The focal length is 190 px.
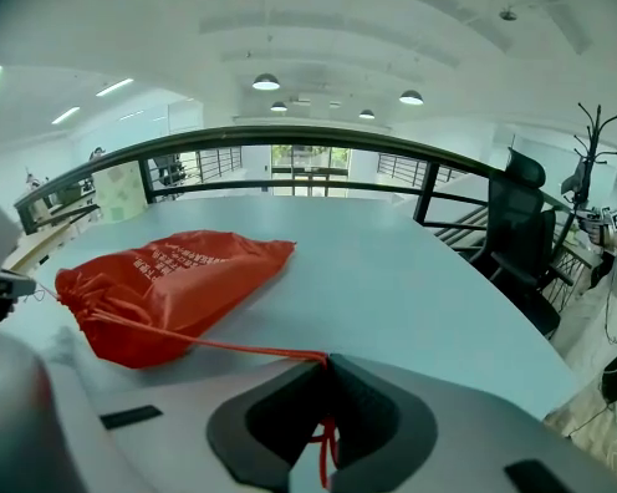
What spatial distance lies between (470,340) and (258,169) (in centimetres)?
670.6

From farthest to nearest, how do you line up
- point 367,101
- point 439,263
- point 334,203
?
point 367,101
point 334,203
point 439,263

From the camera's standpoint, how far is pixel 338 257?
33.4 cm

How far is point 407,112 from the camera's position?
450.3cm

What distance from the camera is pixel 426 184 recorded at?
0.82 meters

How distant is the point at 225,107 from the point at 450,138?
236.79 inches

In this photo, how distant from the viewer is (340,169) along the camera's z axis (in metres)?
6.04

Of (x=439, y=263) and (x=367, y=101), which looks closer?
(x=439, y=263)

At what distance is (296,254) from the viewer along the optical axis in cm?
33.8

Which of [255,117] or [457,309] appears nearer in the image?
[457,309]

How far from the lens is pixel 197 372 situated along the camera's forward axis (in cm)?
14.5

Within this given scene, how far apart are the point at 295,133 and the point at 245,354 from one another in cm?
75.5

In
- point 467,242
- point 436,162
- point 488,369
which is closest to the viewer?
point 488,369

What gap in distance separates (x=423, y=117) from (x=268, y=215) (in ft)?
19.41

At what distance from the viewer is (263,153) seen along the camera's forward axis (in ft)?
19.35

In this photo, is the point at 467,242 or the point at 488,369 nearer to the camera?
the point at 488,369

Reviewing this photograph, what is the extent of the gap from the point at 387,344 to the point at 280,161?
21.647 feet

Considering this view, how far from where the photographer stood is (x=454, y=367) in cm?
14.0

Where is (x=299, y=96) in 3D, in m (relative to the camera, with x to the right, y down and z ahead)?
(-0.383, -4.458, 4.857)

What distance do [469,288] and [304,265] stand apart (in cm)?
29.8

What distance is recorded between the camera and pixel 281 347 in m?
0.18

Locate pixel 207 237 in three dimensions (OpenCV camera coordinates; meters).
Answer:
(-0.163, -0.017, 0.288)

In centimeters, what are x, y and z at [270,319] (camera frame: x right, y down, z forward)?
(-4.6, 8.5, 21.0)
